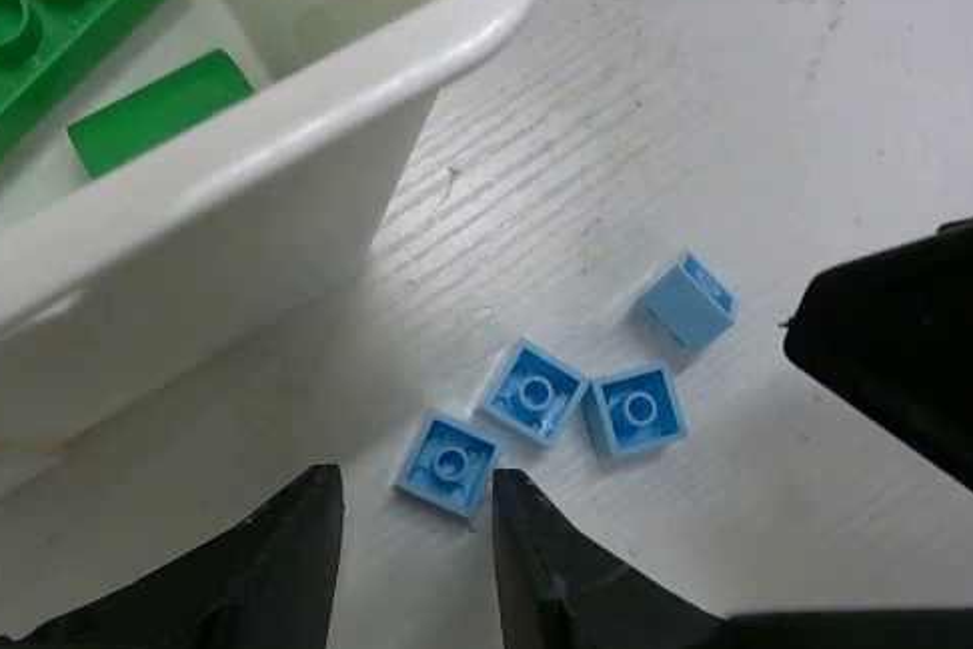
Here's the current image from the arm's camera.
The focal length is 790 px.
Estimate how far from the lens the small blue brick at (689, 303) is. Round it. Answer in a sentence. The range from the camera to the small blue brick at (689, 303) is 6 inches.
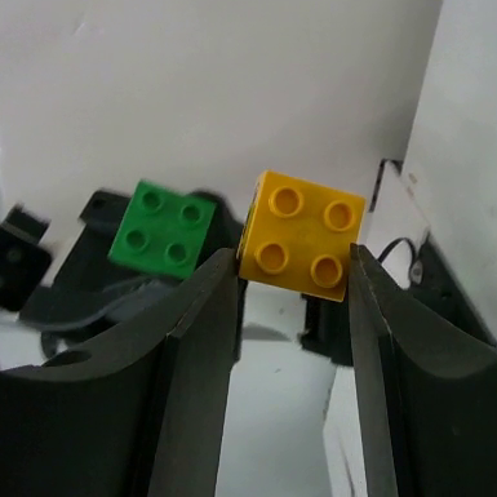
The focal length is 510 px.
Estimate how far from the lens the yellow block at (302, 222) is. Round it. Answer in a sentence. The range from the camera to the yellow block at (302, 222) is 6 inches.
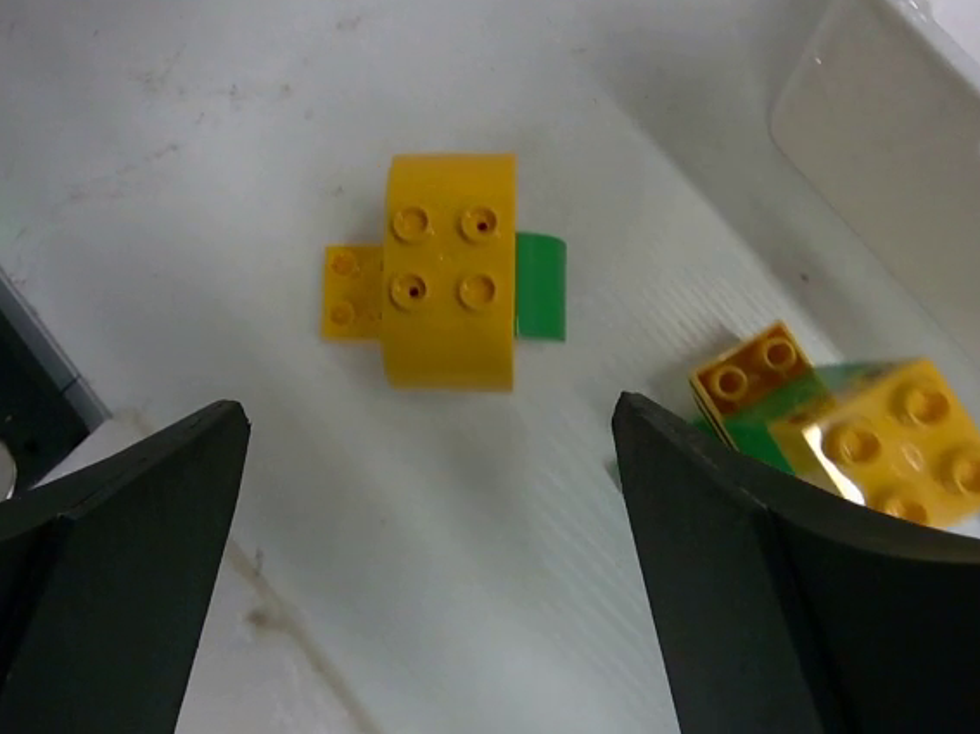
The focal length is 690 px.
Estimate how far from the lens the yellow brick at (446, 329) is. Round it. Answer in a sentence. The range from the camera to the yellow brick at (446, 329) is 6 inches.
